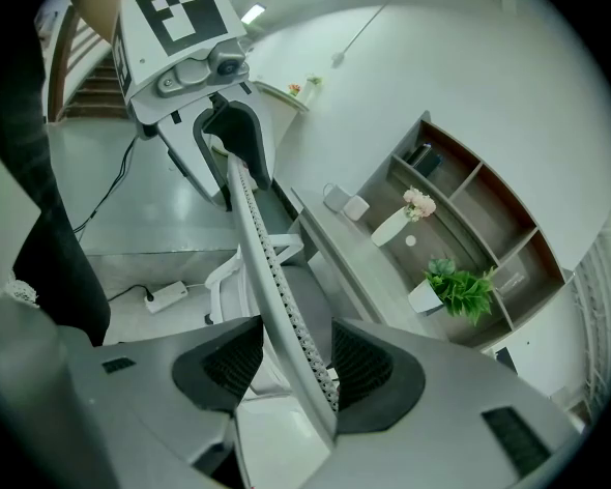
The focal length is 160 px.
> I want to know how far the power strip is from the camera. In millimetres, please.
614 mm
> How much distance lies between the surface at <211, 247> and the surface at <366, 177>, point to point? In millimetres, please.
928 mm
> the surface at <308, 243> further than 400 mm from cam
yep
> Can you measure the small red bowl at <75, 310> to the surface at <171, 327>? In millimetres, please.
not in frame
